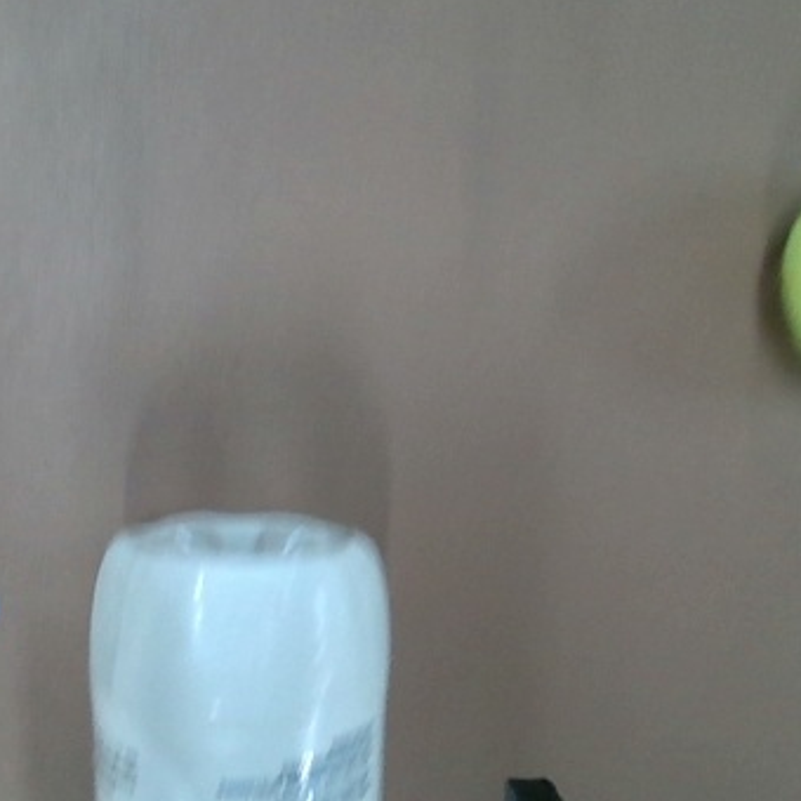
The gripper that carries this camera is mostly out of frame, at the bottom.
Straight-line range from the fingertips to the can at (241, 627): 0.047 metres.
